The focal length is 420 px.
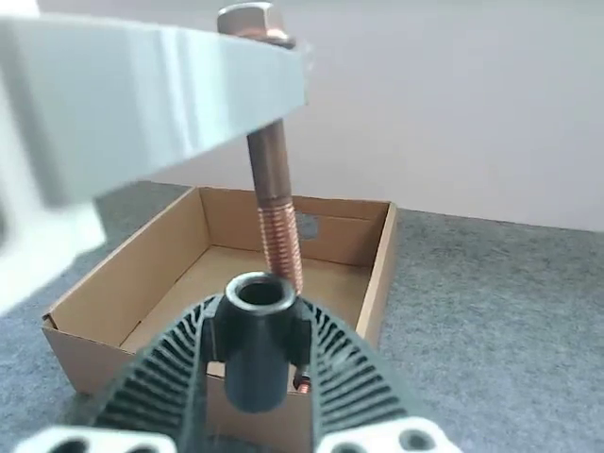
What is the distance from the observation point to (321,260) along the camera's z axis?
1.303 feet

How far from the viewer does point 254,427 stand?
0.798 feet

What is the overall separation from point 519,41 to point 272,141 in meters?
0.32

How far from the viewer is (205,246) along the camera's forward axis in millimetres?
410

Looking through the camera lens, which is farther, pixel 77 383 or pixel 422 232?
pixel 422 232

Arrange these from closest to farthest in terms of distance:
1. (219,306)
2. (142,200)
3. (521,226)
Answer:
(219,306)
(521,226)
(142,200)

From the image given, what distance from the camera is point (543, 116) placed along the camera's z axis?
0.37 metres

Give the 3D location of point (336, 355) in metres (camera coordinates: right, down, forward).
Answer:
(0.006, 0.030, 0.097)

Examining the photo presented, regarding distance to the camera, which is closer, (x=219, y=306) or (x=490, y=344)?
(x=219, y=306)

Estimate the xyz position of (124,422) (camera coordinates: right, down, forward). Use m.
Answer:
(-0.033, 0.035, 0.077)

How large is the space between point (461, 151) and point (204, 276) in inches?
10.65

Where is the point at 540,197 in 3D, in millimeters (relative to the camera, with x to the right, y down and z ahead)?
(221, -27, 408)

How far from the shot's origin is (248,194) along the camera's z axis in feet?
1.26

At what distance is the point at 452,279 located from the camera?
1.184 ft

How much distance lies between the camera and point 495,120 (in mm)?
388

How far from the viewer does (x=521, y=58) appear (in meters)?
0.36

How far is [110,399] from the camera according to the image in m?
0.08

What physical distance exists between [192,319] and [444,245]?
13.25 inches

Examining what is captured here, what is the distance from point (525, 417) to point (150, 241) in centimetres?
27.8

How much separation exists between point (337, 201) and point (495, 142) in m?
0.17

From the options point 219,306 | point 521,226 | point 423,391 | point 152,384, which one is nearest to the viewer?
point 152,384

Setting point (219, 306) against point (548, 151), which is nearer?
point (219, 306)

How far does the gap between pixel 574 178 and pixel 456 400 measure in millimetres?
247
